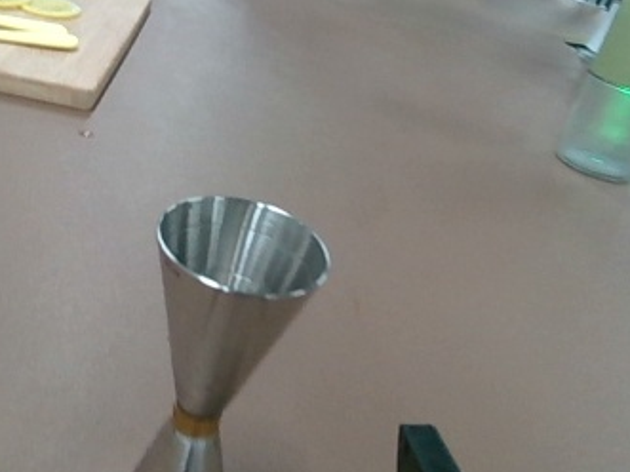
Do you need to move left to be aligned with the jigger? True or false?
False.
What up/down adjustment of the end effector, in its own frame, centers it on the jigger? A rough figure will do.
Up: 3cm.
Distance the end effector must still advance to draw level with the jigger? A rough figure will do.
Approximately 5cm.
